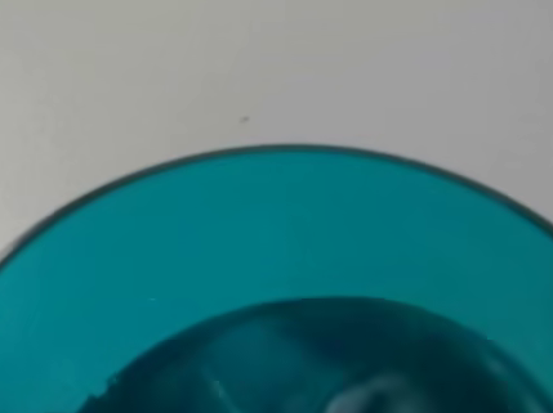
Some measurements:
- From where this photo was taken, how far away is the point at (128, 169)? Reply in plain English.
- The point at (128, 169) lies at roughly 255 millimeters from the camera.
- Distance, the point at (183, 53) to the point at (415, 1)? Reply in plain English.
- The point at (415, 1) lies at a distance from the point at (183, 53) of about 97 millimeters.
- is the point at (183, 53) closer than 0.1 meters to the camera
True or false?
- false
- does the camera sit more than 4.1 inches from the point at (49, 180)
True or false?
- true
